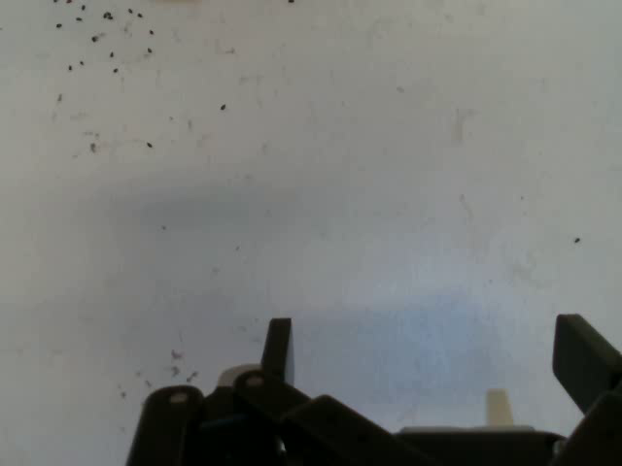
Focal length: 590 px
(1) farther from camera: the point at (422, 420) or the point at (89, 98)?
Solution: the point at (89, 98)
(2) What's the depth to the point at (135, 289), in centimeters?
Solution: 26.6 centimeters
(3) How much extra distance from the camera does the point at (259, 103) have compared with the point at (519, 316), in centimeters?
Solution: 4.8 centimeters
